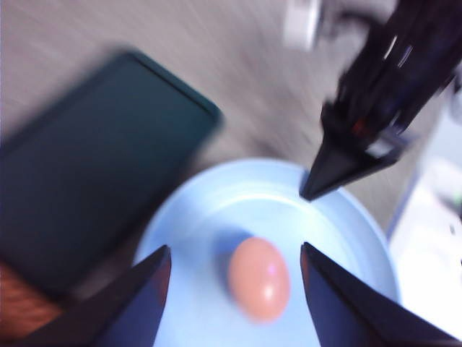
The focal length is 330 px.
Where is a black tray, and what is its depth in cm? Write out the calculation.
Location: (94, 166)
Edge pixels: (5, 261), (168, 71)
Apparent size = √((168 - 5)² + (261 - 71)²) = 250 px
Actual size ≈ 25.6 cm
Depth = focal length × actual size / apparent size = 330 × 25.6 / 250 = 33.8 cm
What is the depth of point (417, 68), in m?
0.198
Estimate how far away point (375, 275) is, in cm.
29.7
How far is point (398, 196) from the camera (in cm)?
37.2
